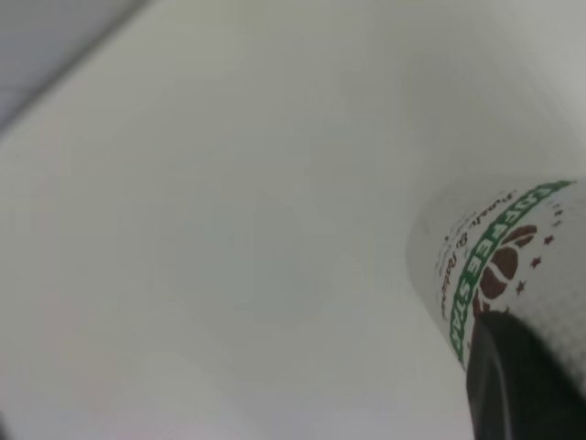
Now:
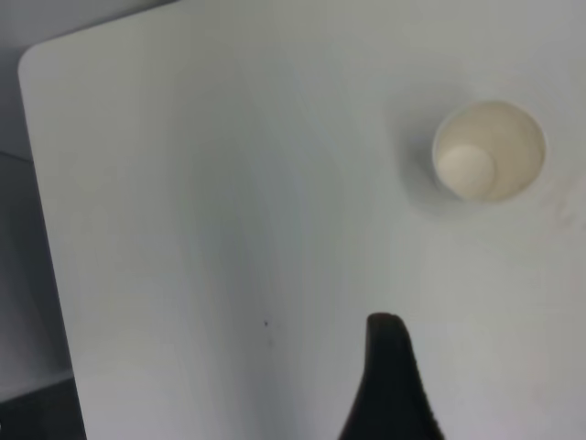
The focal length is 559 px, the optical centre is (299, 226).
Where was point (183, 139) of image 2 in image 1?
[106, 267]
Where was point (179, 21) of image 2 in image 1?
[50, 120]
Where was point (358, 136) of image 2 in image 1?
[306, 203]
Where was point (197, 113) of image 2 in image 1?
[109, 230]
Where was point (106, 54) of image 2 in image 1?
out of view
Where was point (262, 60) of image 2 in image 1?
[156, 138]
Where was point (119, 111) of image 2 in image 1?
[32, 252]
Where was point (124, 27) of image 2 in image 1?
[1, 149]
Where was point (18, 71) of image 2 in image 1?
out of view
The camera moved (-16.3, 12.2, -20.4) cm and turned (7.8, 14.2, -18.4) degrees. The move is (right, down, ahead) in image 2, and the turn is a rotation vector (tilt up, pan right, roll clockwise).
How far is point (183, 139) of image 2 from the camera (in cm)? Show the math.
Match in image 1: (106, 267)
Lens distortion: small
Without the rotation = (106, 267) rotated by (-7.8, -14.2, 18.4) degrees = (-86, 257)
Shift in x = -86 - 183 = -269 px
Pixels from centre = -86 - 299 = -385 px
Depth = (focal length · move right - pixels from centre · move ahead) / shift = (559 · (-16.3) - (-385) · (-20.4)) / (-269) = (-9111.7 - 7854) / (-269) = -16965.7 / (-269) = 63.1 cm
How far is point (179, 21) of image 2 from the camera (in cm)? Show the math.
Match in image 1: (50, 120)
Lens distortion: small
Without the rotation = (50, 120) rotated by (-7.8, -14.2, 18.4) degrees = (-85, 81)
Shift in x = -85 - 179 = -264 px
Pixels from centre = -85 - 299 = -384 px
Depth = (focal length · move right - pixels from centre · move ahead) / shift = (559 · (-16.3) - (-384) · (-20.4)) / (-264) = (-9111.7 - 7833.6) / (-264) = -16945.3 / (-264) = 64.2 cm
